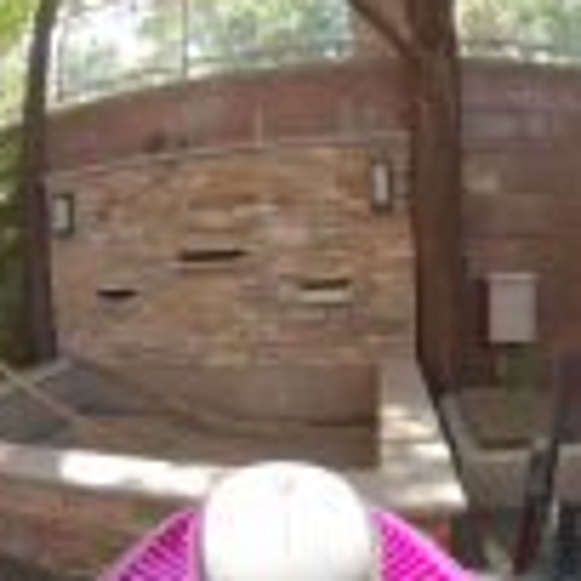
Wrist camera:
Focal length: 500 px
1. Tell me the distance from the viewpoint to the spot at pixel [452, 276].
2.91 m
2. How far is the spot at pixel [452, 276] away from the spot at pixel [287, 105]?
1.64 m
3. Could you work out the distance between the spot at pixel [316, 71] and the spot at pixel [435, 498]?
2.97 m
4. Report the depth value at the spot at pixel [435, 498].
1.26 m
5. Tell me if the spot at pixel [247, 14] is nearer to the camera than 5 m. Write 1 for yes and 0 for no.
1
